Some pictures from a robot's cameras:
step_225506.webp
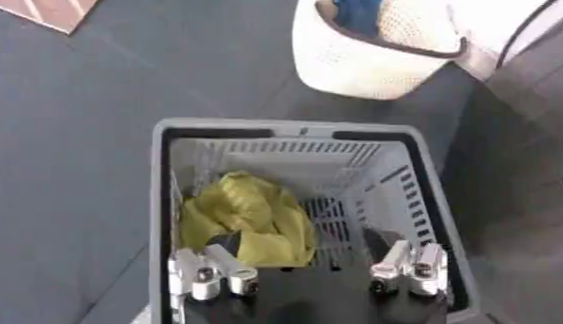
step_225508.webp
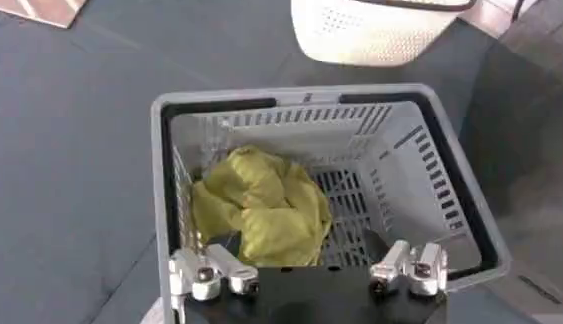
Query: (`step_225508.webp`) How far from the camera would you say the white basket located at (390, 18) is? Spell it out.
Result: seventy centimetres
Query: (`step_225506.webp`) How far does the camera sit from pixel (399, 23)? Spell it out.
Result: ninety-eight centimetres
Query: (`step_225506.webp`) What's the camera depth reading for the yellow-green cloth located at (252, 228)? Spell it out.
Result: fifty-five centimetres
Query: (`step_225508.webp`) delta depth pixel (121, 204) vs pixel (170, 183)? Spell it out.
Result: nineteen centimetres
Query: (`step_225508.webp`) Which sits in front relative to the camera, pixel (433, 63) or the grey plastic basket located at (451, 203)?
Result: the grey plastic basket located at (451, 203)
